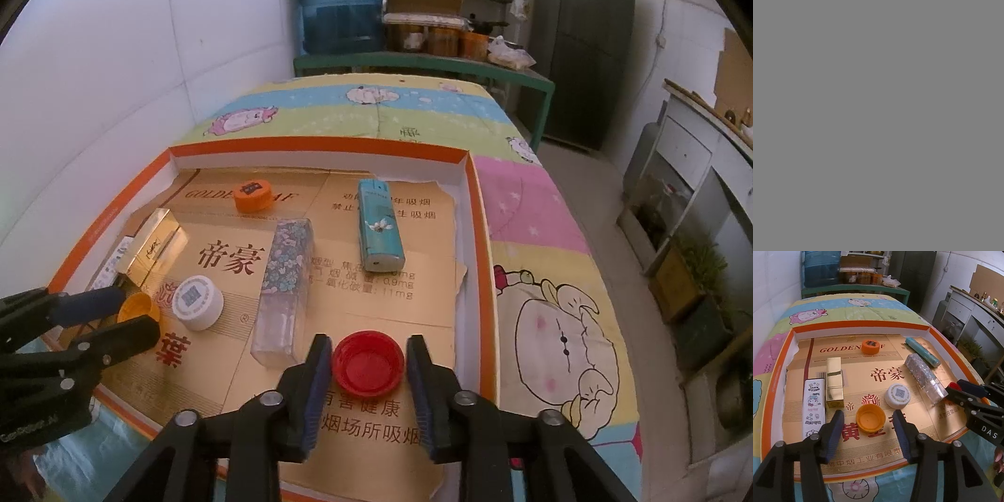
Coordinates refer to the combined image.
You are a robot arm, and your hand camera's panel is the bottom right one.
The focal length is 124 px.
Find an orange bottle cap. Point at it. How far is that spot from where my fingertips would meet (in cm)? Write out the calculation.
Where the fingertips would meet: at (868, 413), depth ≈ 13.1 cm
Orange bottle cap: at (871, 418), depth ≈ 12.6 cm
Ahead = object depth - fingertip depth = 12.6 - 13.1 = -0.5 cm
Right of the fingertips ≈ 0.2 cm
Down from the fingertips ≈ 0.5 cm
Straight-line distance = √(ahead² + right² + down²) = √((-0.5)² + 0.2² + 0.5²) = 0.7 cm
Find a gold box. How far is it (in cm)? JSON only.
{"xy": [834, 381], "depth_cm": 13.3}
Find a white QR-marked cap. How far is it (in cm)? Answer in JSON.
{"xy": [898, 396], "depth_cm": 13.9}
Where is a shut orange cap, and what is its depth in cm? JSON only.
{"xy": [870, 346], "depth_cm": 18.9}
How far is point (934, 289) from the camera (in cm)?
148.4
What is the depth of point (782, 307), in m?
0.32
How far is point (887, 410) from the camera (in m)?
0.14
